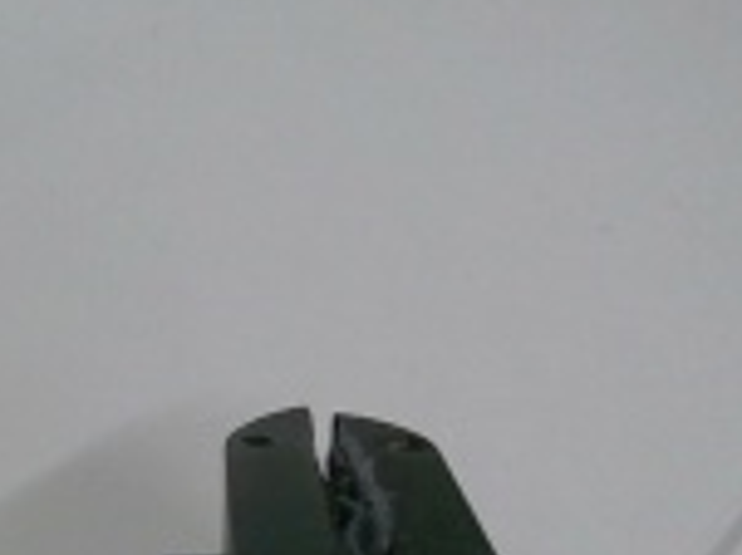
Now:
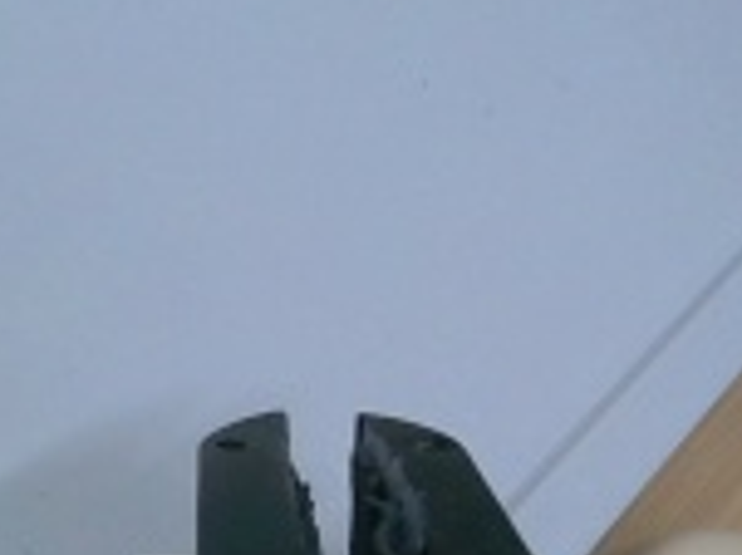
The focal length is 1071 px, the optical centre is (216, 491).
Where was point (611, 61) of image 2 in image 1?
[718, 183]
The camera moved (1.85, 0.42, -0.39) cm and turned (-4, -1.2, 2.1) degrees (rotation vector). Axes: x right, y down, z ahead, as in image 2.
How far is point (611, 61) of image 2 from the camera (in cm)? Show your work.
Same point in image 1: (718, 183)
Lens distortion: small
Without the rotation = (718, 183) rotated by (4, 1.2, -2.1) degrees = (745, 77)
Parallax in x = 745 − 611 = 134 px
Pixels from centre = 745 − 216 = 529 px
Depth = (focal length × move right − pixels from centre × move ahead) / parallax = (1071 × 1.85 − 529 × (-0.39)) / 134 = (1981.35 − (-206.31)) / 134 = 2187.66 / 134 = 16.3 cm
